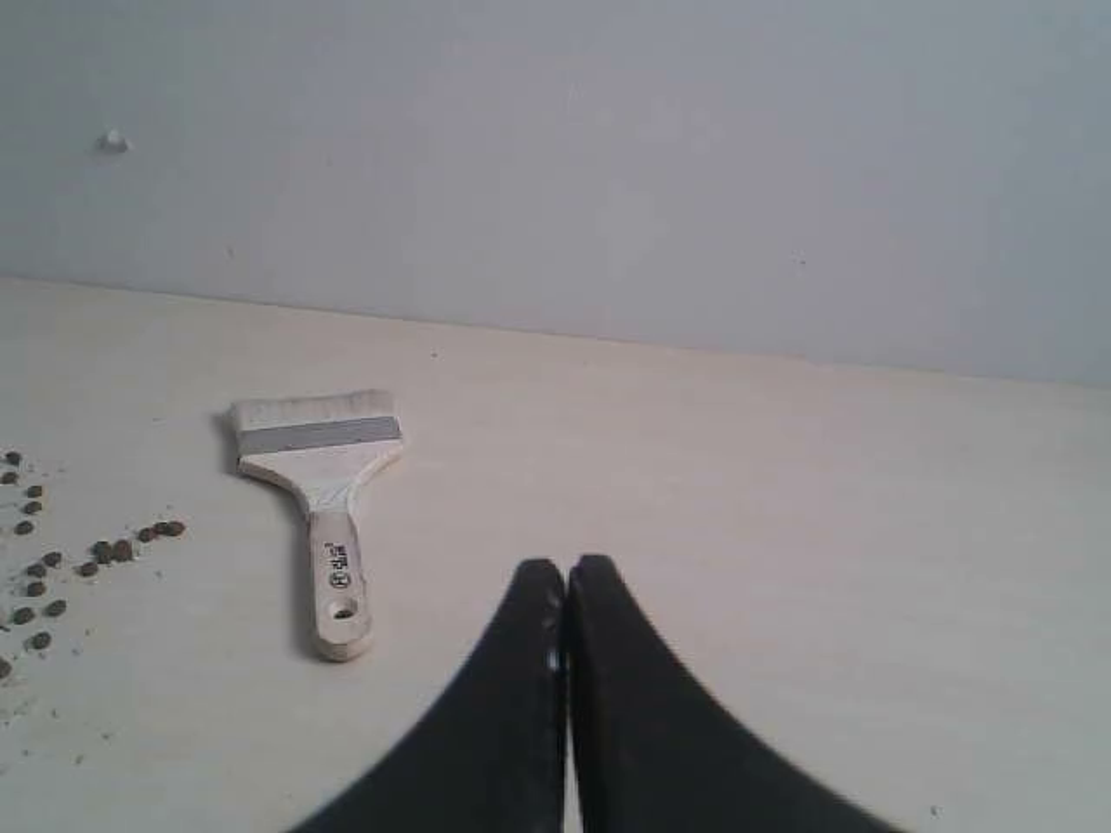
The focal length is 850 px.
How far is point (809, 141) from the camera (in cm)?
59.0
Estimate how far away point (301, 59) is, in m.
0.621
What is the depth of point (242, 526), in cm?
45.5
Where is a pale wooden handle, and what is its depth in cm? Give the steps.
Position in the image: (341, 599)
Endpoints: (314, 586), (364, 583)
Span in pixels = √((364 − 314)² + (586 − 583)²) = 50 px
True span ≈ 2.4 cm
Depth = focal length × true span / span in pixels = 850 × 2.4 / 50 = 40.8 cm
